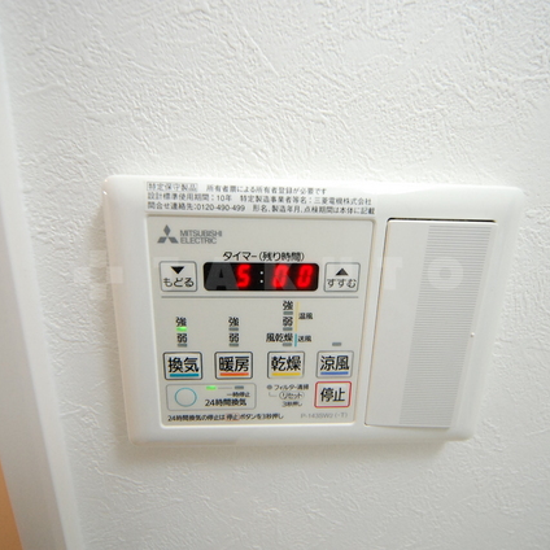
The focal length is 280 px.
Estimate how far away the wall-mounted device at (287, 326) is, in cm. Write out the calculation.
Edge pixels: (112, 303), (501, 303)
Actual size ≈ 17.7 cm
Size in pixels = 501 - 112 = 389 px
Distance from the camera = focal length · actual size / size in pixels = 280 · 17.7 / 389 = 12.7 cm
